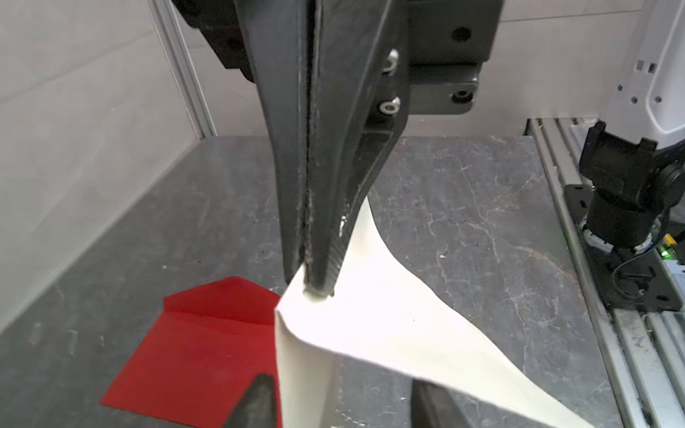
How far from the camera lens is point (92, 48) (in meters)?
0.607

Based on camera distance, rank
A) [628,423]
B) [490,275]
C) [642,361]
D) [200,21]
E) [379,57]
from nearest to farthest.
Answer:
[379,57] < [200,21] < [628,423] < [642,361] < [490,275]

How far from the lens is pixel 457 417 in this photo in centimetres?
7.4

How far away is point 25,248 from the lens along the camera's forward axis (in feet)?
1.742

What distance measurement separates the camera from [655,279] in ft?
1.303

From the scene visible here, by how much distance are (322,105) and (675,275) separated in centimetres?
49.7

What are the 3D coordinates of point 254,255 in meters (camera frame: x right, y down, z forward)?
(-0.127, 0.053, 0.526)

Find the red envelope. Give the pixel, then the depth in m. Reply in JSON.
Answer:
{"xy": [206, 349], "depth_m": 0.422}

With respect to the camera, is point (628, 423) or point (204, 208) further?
point (204, 208)

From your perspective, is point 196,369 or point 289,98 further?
point 196,369

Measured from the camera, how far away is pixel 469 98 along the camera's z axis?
0.135 m

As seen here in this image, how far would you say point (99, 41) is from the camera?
2.030 ft

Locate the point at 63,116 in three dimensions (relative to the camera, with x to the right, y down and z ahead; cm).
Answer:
(-44.6, -14.6, 56.9)

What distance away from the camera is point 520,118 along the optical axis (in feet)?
2.315

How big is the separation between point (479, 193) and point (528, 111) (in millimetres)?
253

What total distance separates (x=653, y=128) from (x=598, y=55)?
37.2cm

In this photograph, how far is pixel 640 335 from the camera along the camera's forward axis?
1.202 feet

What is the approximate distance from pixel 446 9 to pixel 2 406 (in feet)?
1.833
